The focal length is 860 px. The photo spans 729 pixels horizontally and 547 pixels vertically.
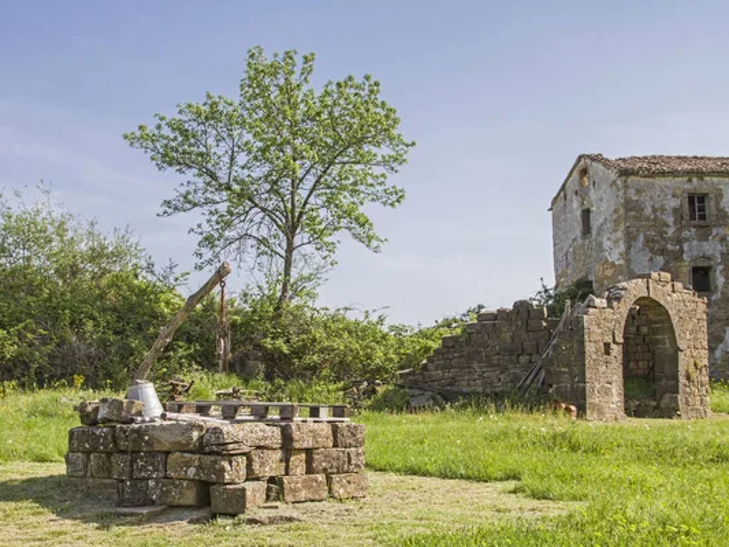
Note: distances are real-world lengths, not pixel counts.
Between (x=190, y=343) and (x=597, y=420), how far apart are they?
10.5 meters

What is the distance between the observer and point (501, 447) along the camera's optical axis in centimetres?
1160

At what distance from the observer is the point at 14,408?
15.9 metres

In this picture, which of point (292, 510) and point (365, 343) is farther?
point (365, 343)

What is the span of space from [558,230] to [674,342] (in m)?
13.5

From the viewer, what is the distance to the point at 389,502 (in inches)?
328

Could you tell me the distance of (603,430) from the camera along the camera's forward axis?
13.2 meters

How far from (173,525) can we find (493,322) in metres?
13.1

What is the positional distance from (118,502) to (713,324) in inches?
919

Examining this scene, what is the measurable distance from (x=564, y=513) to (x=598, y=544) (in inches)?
59.8

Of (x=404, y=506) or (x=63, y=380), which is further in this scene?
(x=63, y=380)

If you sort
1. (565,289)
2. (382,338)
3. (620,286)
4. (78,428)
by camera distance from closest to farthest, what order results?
(78,428)
(620,286)
(382,338)
(565,289)

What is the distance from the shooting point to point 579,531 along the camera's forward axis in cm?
664

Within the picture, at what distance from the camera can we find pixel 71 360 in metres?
20.8

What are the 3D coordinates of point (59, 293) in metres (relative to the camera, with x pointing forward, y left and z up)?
(22.44, 7.97, -0.52)

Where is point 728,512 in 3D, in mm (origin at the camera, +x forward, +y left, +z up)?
(7191, -3010, -1975)

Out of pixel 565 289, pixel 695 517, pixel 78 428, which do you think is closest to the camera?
pixel 695 517

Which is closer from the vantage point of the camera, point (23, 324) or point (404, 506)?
point (404, 506)

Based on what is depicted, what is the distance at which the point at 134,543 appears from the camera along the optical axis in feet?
22.2

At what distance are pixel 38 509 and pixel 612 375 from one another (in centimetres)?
1293

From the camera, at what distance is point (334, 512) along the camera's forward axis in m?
7.79

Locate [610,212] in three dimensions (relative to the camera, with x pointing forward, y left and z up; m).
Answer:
(28.30, -8.03, 1.99)

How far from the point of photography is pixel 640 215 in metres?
27.6
